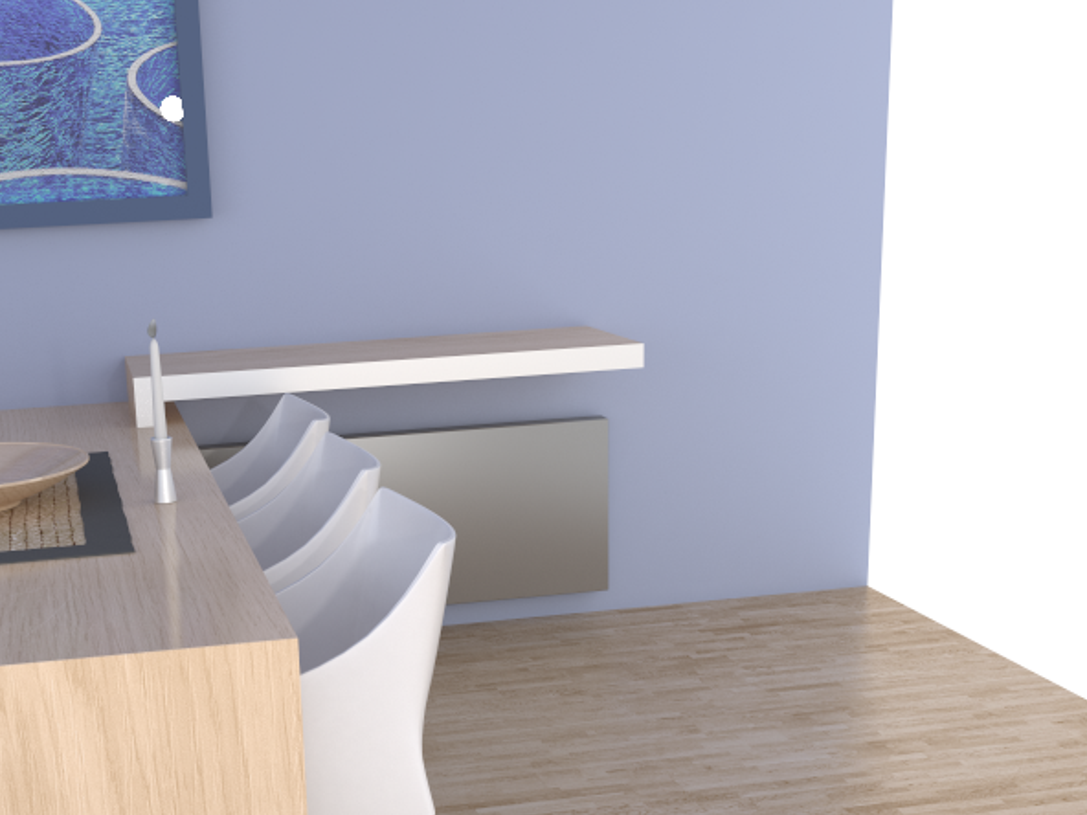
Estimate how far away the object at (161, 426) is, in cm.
307.9
